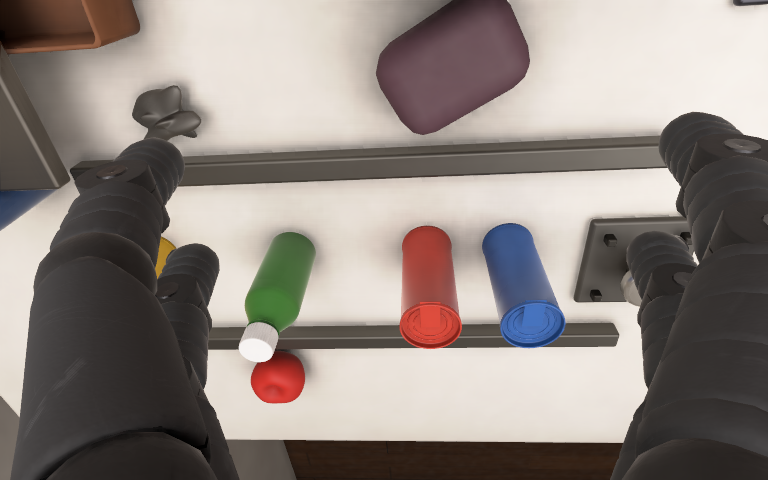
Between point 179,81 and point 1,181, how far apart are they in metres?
0.14

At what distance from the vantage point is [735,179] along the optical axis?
8.4 cm

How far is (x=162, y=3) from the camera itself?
0.971 ft

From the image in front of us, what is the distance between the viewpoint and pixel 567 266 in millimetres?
400

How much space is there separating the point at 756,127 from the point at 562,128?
137 millimetres

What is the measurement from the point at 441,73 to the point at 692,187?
0.20m

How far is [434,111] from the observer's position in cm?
27.8

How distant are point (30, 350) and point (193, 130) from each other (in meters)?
0.32

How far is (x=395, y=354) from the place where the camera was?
0.48 meters

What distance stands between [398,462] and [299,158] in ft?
7.38

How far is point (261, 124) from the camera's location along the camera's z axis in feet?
1.11

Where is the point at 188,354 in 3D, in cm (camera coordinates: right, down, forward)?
(-4.8, 2.8, 10.9)

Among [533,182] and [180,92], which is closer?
[180,92]

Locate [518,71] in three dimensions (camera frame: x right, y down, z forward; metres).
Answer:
(0.080, -0.100, 0.265)

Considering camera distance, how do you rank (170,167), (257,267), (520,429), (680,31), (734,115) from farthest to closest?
(520,429) > (257,267) > (734,115) > (680,31) > (170,167)

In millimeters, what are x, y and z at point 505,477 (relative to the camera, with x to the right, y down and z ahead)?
(618, 1209, 2274)

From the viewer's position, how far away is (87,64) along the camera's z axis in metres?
0.32

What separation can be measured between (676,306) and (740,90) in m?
0.29

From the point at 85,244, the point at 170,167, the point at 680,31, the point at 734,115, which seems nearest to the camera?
the point at 85,244

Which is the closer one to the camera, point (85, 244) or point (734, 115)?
point (85, 244)

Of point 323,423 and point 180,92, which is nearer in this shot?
point 180,92

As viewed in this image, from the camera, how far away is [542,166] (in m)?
0.33

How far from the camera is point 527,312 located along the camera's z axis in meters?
0.30
